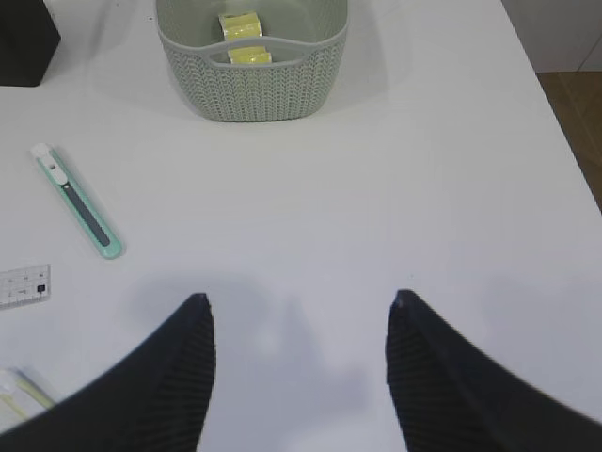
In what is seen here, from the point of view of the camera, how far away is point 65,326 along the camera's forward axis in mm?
317

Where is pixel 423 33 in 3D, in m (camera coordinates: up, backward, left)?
(0.186, -0.493, -0.128)

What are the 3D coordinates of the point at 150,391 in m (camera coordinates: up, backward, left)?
(-0.030, -0.075, 0.025)

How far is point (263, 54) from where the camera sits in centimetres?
37.7

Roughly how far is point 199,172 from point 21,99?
0.190 metres

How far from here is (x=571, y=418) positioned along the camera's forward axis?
0.216 ft

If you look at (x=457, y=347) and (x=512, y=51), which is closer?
(x=457, y=347)

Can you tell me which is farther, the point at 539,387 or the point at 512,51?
the point at 512,51

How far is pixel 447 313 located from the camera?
0.328m

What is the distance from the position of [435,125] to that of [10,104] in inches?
15.26

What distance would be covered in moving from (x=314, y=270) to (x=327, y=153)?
0.369 ft

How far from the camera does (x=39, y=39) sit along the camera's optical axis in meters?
0.435

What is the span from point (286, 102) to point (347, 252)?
0.139 m

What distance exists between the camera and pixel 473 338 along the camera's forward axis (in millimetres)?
319

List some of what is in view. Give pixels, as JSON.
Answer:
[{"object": "waste paper", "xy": [242, 39]}]

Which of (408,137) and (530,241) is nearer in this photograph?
(530,241)

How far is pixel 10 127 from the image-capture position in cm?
41.0

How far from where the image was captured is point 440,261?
35.0cm
